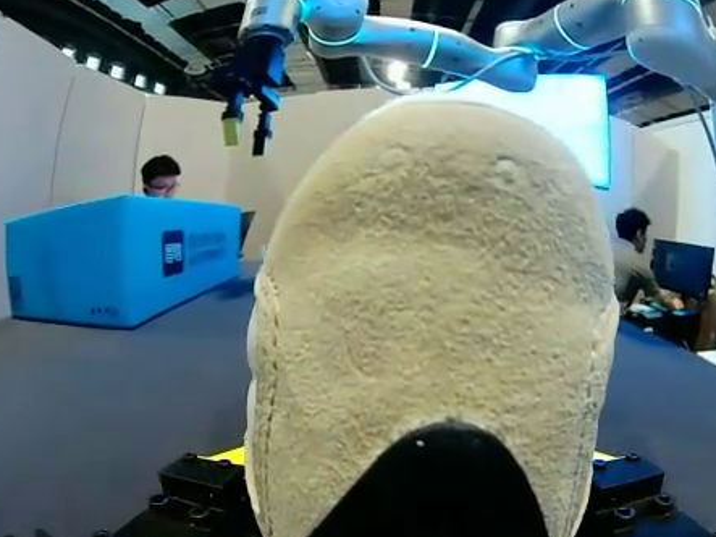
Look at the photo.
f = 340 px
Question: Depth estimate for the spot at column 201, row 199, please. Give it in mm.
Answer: 2492 millimetres.

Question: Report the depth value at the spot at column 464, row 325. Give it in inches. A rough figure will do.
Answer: 2 inches.

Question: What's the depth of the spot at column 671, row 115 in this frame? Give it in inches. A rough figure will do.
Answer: 100 inches.

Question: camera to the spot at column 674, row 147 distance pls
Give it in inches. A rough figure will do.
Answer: 76 inches.

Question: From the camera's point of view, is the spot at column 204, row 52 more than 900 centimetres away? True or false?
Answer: False.

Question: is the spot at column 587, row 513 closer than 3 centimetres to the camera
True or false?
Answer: False.

